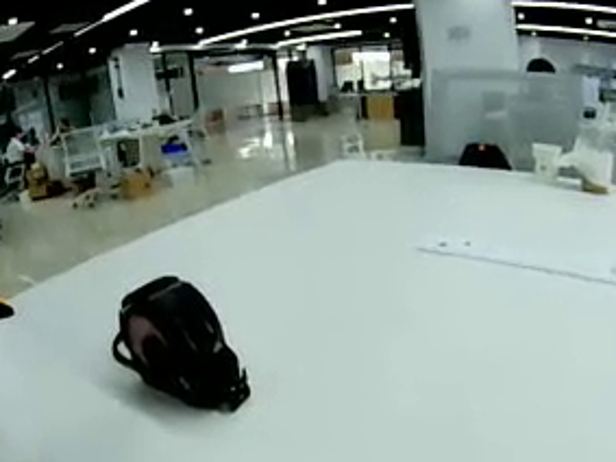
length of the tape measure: 12 cm
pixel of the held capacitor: Can't see any held capacitor
